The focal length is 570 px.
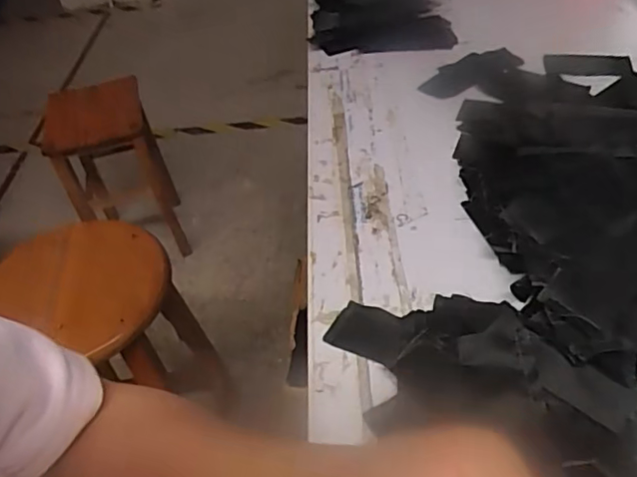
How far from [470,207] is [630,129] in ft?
0.557

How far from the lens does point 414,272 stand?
572 millimetres

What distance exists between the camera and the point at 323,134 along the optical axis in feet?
2.523

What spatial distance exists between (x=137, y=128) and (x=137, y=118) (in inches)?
1.45

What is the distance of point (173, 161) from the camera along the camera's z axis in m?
2.211

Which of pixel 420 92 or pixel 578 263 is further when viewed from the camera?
pixel 420 92

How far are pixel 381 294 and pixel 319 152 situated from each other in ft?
0.846

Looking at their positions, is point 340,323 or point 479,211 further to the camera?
point 479,211

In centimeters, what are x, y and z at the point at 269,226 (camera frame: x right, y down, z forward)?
(-15.2, -3.8, 174.5)

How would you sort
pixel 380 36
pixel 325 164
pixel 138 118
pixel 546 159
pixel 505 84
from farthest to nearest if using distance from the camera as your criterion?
pixel 138 118 → pixel 380 36 → pixel 505 84 → pixel 325 164 → pixel 546 159

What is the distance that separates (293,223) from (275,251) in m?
0.116

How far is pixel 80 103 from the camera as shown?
4.961ft

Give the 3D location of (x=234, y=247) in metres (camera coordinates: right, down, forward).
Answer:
(-0.257, 0.029, 1.725)

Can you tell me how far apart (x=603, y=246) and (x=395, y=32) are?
59.0 cm

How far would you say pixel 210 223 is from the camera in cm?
181.9

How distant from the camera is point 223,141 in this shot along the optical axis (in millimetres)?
2185

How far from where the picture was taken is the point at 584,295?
1.535ft

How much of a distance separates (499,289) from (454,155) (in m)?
0.220

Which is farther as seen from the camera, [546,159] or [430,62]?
[430,62]

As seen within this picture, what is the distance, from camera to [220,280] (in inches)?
65.23

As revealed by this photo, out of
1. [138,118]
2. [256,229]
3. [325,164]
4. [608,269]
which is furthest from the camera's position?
[256,229]

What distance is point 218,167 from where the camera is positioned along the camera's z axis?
2.122 m

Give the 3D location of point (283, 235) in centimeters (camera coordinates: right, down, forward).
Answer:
(-10.7, -1.1, 170.5)
